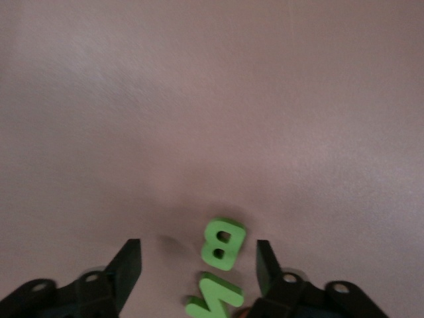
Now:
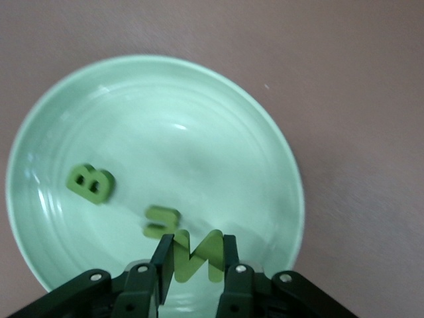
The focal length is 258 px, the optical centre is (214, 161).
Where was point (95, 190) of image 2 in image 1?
out of view
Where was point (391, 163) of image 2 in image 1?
out of view
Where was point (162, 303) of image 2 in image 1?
on the gripper
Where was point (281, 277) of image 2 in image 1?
on the gripper
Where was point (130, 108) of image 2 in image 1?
out of view
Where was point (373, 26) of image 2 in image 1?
out of view
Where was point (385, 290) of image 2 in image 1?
[82, 16]
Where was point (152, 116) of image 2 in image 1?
out of view
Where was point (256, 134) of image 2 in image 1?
out of view
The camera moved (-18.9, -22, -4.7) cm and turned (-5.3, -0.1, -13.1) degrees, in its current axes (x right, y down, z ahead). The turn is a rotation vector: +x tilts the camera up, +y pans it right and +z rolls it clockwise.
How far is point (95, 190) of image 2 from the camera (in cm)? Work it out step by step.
In image 1: out of view, so can't triangulate
Estimated depth ≈ 18.9 cm
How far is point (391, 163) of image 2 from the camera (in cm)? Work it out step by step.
In image 1: out of view, so can't triangulate
Estimated depth ≈ 17.9 cm
